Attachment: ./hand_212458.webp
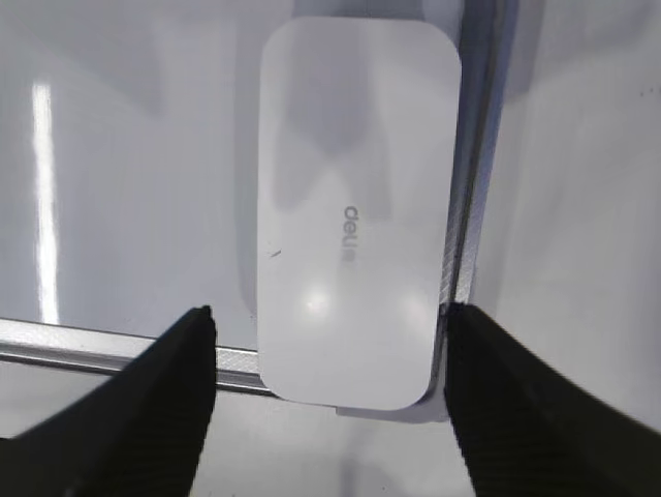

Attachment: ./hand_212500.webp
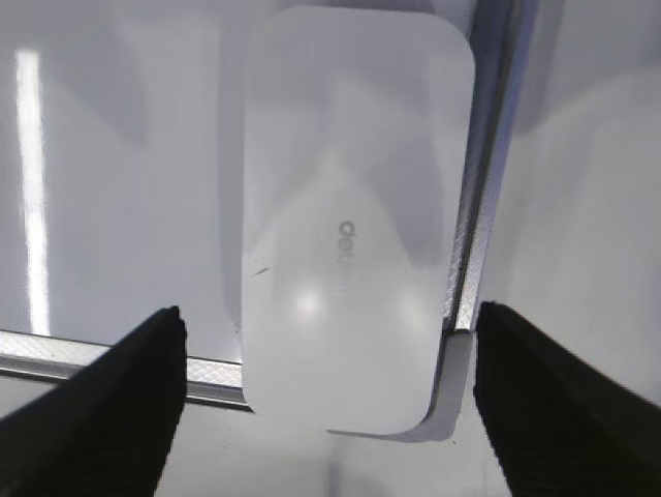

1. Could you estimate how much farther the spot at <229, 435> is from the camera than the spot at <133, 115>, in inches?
1.8
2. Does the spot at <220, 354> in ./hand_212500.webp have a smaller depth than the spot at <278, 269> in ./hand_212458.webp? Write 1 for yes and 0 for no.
0
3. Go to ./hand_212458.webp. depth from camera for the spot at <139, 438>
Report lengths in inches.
3.1
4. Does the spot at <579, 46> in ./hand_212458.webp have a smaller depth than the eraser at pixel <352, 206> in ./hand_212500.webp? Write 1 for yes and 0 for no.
0
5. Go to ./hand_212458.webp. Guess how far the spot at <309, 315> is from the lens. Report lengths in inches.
6.8
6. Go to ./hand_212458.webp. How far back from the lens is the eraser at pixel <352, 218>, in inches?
6.4
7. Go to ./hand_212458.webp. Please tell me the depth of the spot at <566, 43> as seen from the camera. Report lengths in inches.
7.2
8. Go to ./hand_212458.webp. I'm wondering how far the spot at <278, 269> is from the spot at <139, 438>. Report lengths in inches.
3.7
